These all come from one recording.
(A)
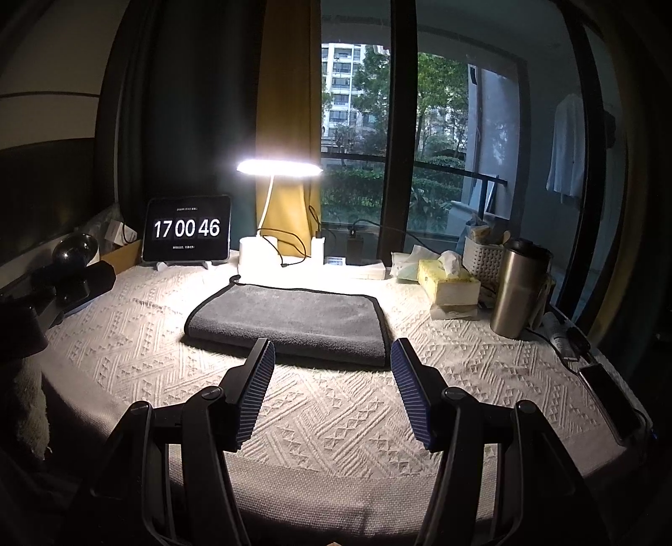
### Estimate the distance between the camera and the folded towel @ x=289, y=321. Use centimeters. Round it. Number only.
39

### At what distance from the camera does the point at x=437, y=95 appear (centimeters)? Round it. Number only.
216

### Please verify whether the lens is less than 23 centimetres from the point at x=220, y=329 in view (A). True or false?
false

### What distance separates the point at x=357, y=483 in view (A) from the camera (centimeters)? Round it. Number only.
17

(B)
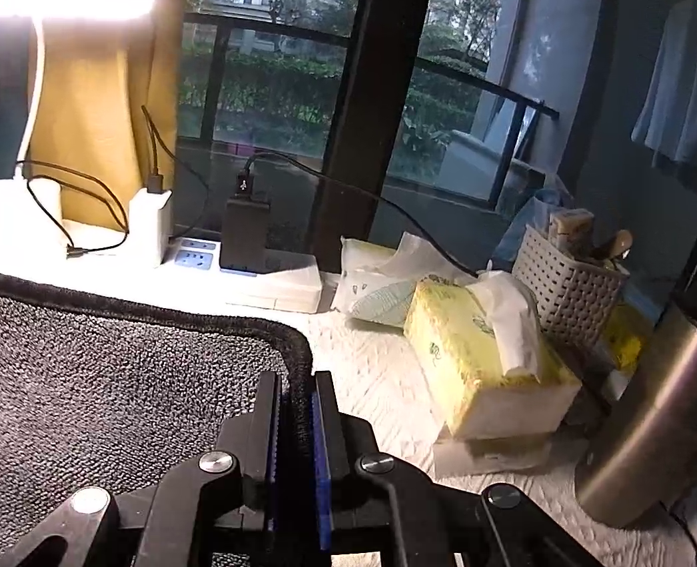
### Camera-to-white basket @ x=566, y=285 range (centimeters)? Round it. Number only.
34

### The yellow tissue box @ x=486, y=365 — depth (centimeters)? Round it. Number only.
23

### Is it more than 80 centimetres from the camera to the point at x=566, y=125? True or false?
true

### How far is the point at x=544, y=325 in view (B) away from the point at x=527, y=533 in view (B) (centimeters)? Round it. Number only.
34

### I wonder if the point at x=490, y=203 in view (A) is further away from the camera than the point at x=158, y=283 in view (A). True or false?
true

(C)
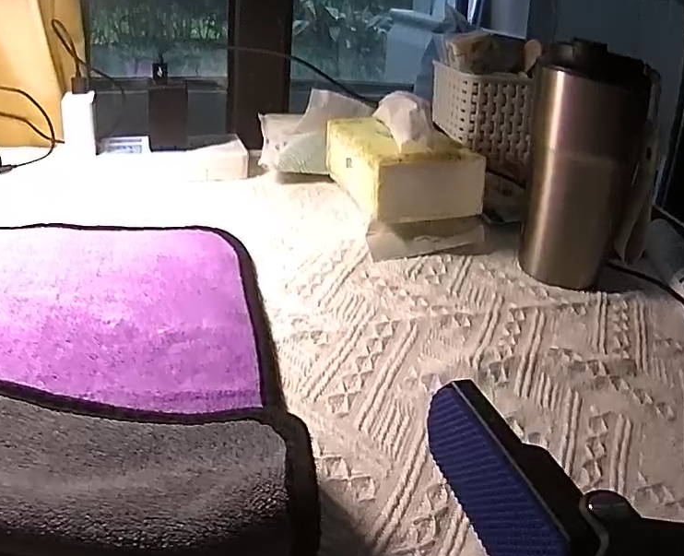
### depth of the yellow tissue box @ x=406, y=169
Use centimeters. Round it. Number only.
40

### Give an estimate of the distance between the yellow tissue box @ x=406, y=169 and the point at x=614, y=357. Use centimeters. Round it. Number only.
19

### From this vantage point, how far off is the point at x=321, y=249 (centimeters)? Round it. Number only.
42

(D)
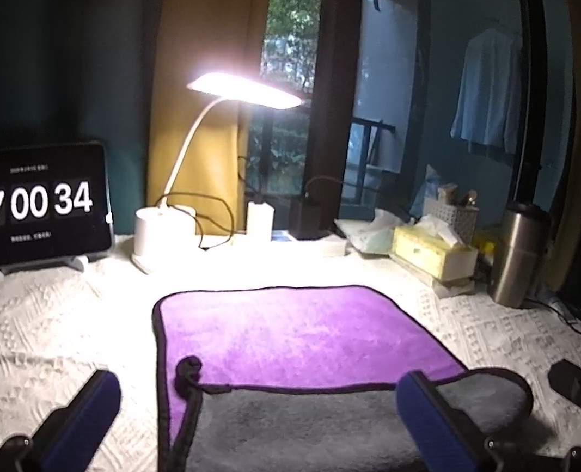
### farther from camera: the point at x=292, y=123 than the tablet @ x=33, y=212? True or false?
true

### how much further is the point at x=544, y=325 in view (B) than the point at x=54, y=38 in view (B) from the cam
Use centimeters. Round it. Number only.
12

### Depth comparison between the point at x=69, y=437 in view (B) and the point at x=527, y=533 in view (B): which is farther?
point at x=69, y=437 in view (B)

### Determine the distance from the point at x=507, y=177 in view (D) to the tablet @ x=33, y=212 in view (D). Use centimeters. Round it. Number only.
211

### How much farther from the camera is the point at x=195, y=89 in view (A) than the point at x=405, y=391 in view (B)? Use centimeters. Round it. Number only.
17

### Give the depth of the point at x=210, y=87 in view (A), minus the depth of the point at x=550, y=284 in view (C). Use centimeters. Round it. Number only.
8

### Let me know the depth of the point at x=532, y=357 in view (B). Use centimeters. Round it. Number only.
23

